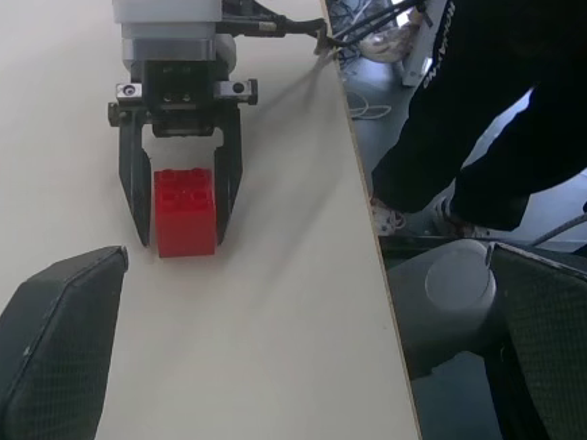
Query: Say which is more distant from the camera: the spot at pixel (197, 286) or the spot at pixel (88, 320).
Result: The spot at pixel (197, 286) is the farther one.
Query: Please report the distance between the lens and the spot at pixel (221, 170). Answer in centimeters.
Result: The spot at pixel (221, 170) sits about 27.7 cm away.
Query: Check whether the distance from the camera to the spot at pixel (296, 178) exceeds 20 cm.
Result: Yes.
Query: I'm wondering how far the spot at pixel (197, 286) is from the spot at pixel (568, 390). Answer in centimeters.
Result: Around 20.4 cm, point to point.
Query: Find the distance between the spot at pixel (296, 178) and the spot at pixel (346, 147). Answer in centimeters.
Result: I'd say 4.4 cm.
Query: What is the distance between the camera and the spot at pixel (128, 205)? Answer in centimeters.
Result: That's 29.2 cm.
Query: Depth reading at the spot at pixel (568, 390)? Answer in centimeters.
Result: Depth: 8.0 cm.
